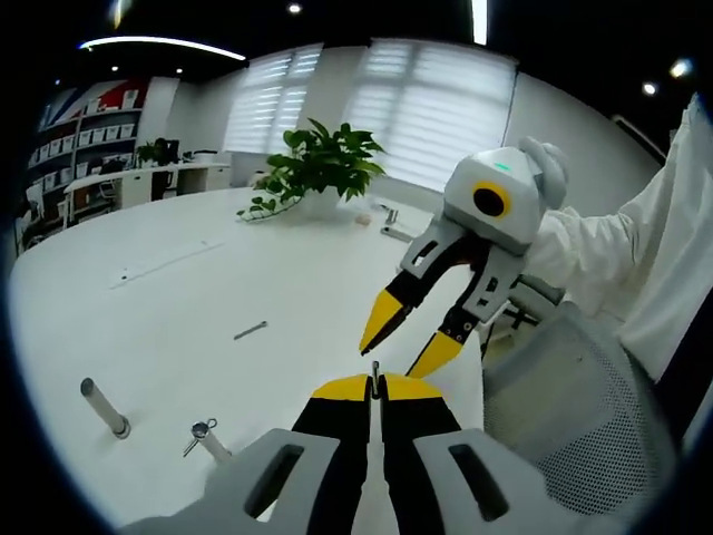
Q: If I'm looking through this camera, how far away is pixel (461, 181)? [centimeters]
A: I'd say 13.9 centimeters.
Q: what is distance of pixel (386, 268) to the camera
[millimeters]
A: Approximately 565 millimeters.
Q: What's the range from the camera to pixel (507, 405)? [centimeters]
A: It's roughly 22.8 centimeters from the lens.
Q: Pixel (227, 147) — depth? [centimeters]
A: I'd estimate 294.5 centimeters.
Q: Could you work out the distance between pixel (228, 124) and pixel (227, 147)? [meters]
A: That's roughly 0.446 meters.
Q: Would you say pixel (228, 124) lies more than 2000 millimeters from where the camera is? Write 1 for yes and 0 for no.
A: 1
